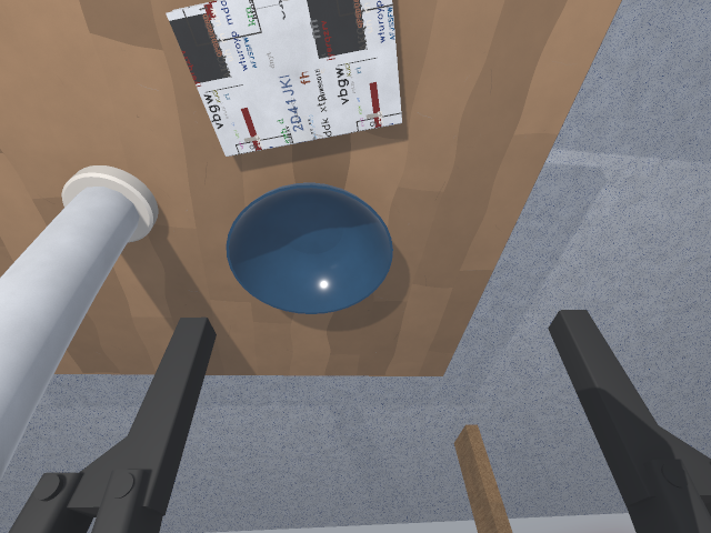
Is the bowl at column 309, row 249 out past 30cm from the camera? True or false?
True.

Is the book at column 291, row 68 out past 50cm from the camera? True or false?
False.

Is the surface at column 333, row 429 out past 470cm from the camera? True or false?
False.

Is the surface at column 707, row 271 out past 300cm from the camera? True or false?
False.

